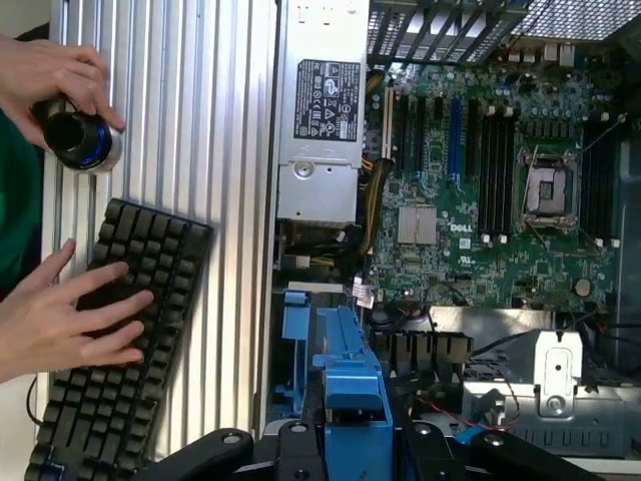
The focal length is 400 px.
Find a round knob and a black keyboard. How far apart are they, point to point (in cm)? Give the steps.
Round knob: at (74, 138), depth ≈ 42.6 cm
Black keyboard: at (152, 334), depth ≈ 44.7 cm
Offset in the image plane ≈ 23.1 cm
Depth offset = 44.7 − 42.6 = 2.1 cm
Straight-line distance = √(offset in the image plane² + depth offset²) = √(23.1² + 2.1²) = 23.2 cm
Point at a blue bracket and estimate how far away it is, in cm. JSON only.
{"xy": [350, 395], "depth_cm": 12.3}
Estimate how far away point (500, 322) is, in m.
0.48
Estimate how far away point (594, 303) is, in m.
0.47
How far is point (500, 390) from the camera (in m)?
0.38
